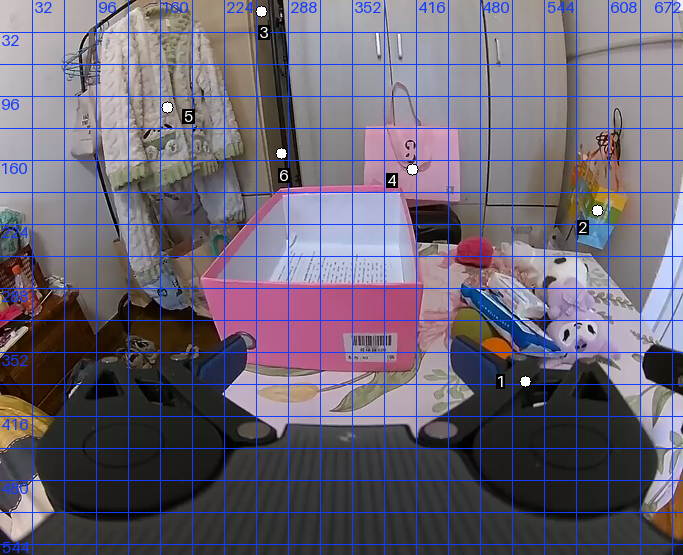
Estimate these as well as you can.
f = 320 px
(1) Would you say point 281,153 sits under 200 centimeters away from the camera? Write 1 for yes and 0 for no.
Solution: 1
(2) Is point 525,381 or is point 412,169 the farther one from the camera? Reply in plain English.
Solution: Looking at point 525,381 and point 412,169, the one further back is point 412,169.
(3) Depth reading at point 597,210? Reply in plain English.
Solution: In camera coordinates, point 597,210 has a depth of 68.6 centimeters.
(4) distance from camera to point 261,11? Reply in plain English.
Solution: Point 261,11 lies at roughly 99.2 centimeters from the camera.
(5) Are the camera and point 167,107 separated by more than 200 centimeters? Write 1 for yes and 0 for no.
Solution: 0
